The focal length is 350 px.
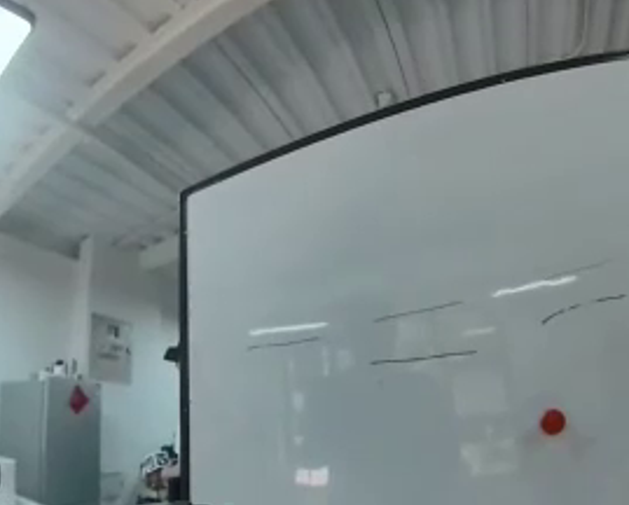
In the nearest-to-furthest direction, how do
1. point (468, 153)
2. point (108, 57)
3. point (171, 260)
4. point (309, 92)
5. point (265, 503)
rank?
point (265, 503) → point (468, 153) → point (108, 57) → point (309, 92) → point (171, 260)

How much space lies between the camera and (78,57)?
1612 millimetres

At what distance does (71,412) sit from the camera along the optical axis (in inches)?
74.66

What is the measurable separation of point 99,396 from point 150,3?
262.5 cm

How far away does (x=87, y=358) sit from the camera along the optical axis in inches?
103.12

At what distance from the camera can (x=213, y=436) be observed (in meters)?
0.561

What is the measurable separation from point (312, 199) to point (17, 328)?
9.814 feet

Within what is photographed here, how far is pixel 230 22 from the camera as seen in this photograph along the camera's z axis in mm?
1535

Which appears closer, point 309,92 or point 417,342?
point 417,342

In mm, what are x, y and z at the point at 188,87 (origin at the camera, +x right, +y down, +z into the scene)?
(-710, -1040, 2041)

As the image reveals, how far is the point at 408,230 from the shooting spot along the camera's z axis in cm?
61.0

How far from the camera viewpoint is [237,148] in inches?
103.17

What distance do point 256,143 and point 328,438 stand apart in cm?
241.9

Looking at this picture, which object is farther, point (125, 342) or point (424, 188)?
point (125, 342)

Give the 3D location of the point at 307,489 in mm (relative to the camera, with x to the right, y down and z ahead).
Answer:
(9, 363, 485)

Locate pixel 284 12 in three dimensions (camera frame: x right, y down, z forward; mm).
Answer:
(-88, -1274, 1792)

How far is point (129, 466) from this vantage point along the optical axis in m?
2.608

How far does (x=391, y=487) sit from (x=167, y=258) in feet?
11.459

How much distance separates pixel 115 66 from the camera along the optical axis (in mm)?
1717

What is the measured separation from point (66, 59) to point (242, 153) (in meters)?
1.386

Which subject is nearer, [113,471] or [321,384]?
[321,384]

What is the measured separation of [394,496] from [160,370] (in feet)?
11.622

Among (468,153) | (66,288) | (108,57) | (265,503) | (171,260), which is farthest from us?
(171,260)
